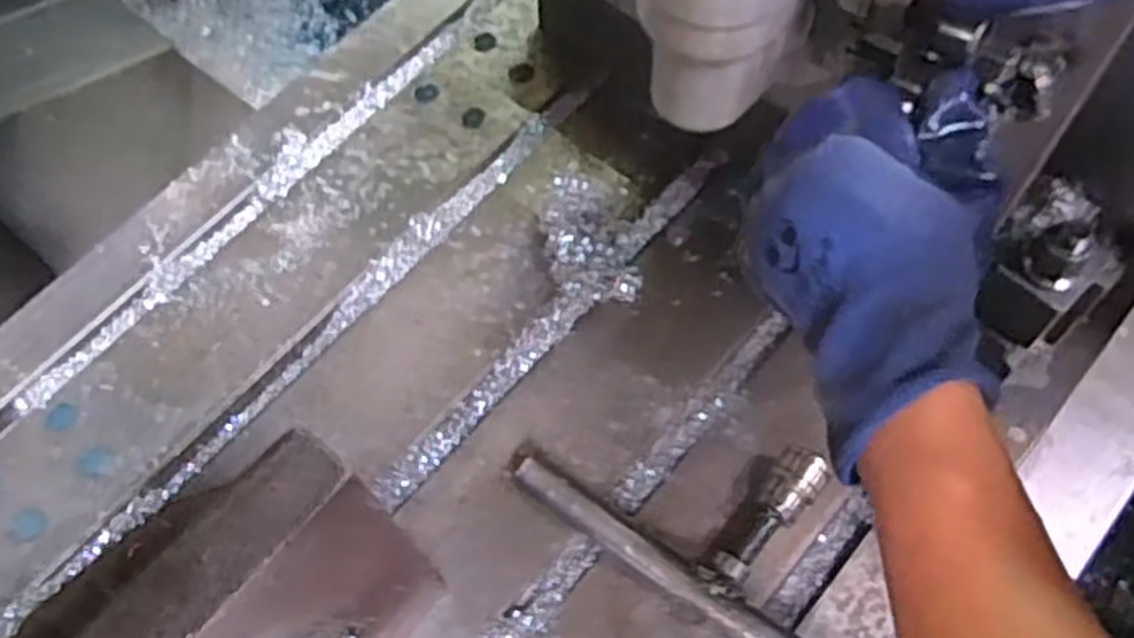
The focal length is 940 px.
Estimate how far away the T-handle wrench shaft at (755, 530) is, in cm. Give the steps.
Endpoints: (814, 452), (706, 581)
Physical size ≈ 9.5 cm
Apparent size = √((814 − 706)² + (581 − 452)²) = 168 px
Distance from the camera = focal length × physical size / apparent size = 940 × 9.5 / 168 = 53.2 cm
